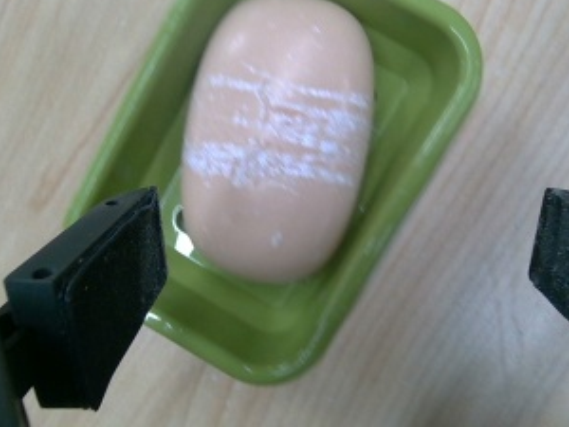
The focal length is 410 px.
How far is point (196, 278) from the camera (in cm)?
15.9
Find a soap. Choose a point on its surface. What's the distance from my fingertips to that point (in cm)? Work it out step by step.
Where the fingertips would meet: at (342, 206), depth ≈ 11.2 cm
Soap: at (277, 133), depth ≈ 11.8 cm
Ahead = object depth - fingertip depth = 11.8 - 11.2 = 0.6 cm
Right of the fingertips ≈ -1.8 cm
Down from the fingertips ≈ -2.1 cm
Straight-line distance = √(ahead² + right² + down²) = √(0.6² + (-1.8)² + (-2.1)²) = 2.8 cm
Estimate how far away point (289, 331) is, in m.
0.15
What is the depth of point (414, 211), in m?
0.15
